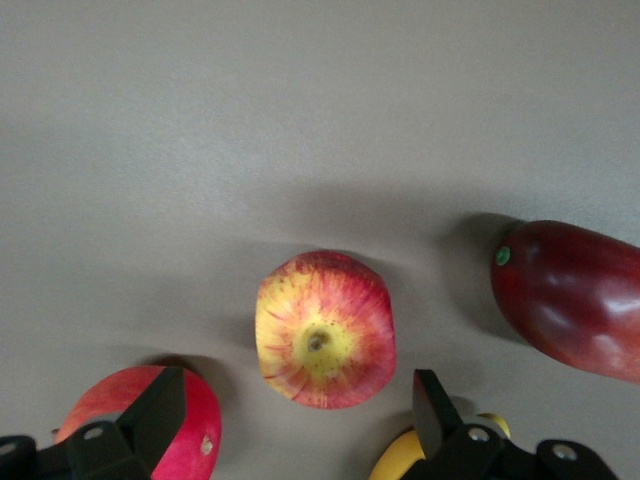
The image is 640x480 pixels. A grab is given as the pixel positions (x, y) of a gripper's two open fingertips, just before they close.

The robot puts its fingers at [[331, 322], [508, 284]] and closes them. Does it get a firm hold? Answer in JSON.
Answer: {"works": false, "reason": "finger_hits_object"}

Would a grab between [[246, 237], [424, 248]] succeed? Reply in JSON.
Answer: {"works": false, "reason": "slips"}

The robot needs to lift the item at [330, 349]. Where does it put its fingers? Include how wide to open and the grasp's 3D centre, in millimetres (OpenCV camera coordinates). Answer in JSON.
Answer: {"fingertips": [[240, 309], [413, 329]], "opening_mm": 86, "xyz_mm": [2, 37, 192]}

